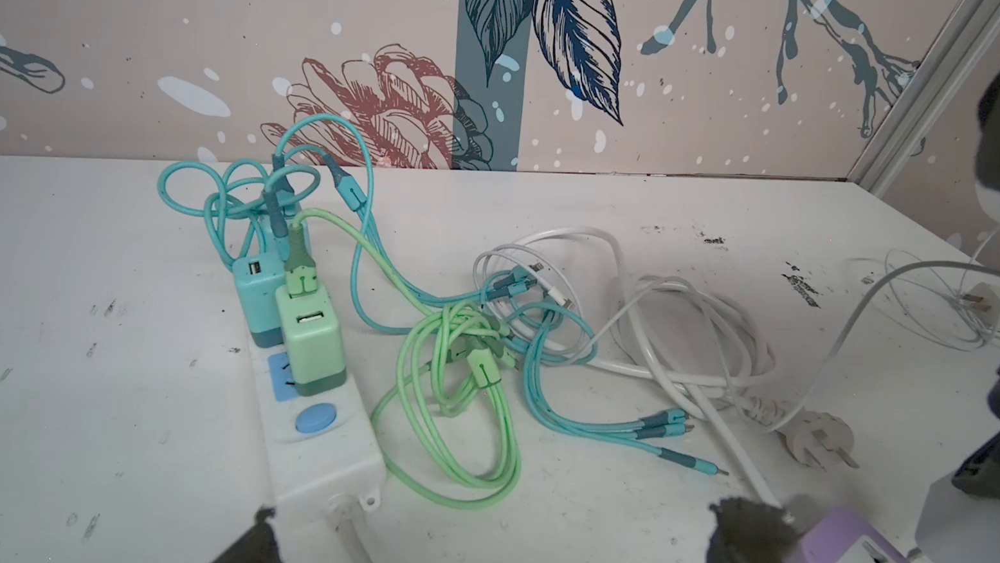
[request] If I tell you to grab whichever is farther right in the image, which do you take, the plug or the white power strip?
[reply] the plug
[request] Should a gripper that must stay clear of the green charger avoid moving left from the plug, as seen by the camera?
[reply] yes
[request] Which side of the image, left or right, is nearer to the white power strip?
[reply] left
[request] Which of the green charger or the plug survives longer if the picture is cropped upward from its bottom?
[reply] the green charger
